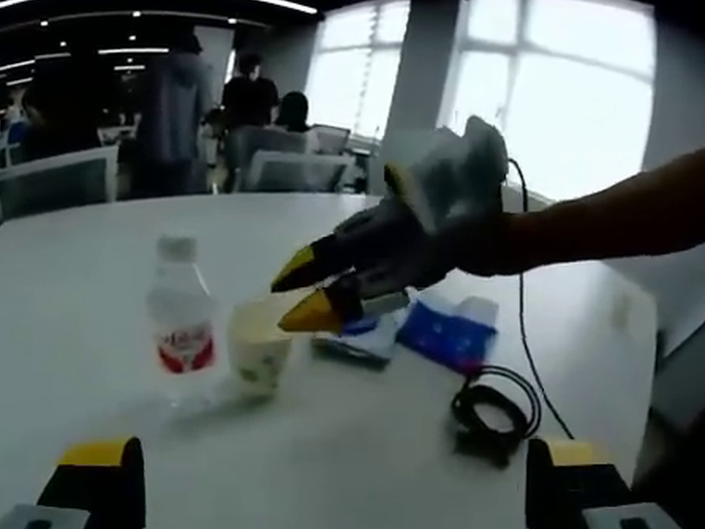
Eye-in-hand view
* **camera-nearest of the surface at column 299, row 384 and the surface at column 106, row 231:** the surface at column 299, row 384
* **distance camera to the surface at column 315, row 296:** 10 inches
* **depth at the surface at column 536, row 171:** 87 inches
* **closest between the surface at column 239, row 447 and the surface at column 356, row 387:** the surface at column 239, row 447
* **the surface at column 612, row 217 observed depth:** 8 inches
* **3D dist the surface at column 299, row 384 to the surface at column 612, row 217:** 13 inches
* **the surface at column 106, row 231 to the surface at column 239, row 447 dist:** 24 inches
